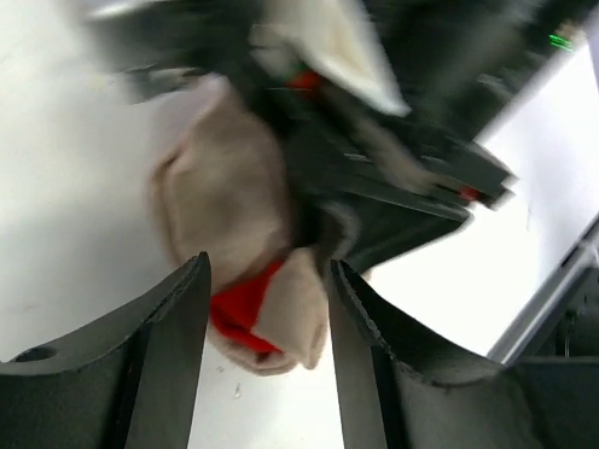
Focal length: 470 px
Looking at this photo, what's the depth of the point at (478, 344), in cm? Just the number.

35.6

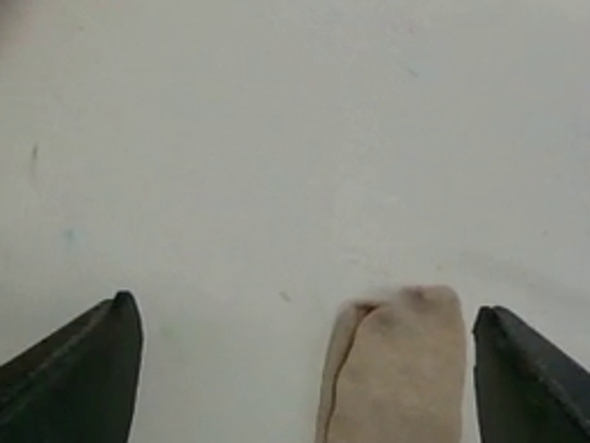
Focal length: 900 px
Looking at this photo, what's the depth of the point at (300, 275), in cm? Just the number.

42.0

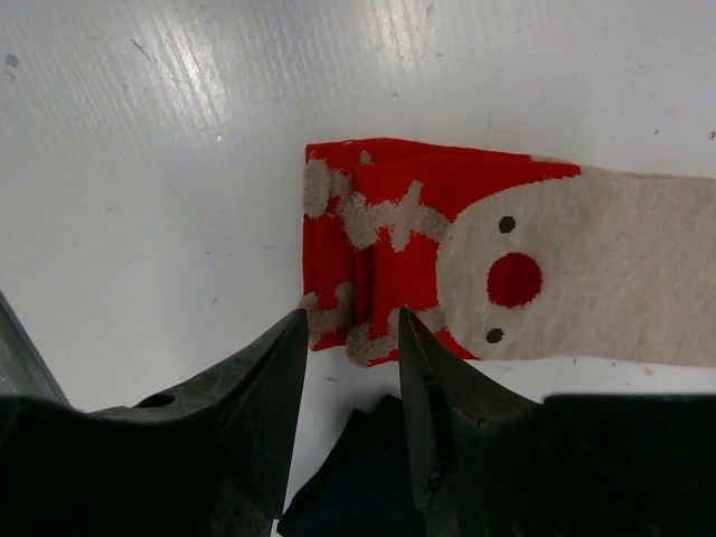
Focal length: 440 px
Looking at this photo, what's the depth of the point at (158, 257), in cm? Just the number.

16.8

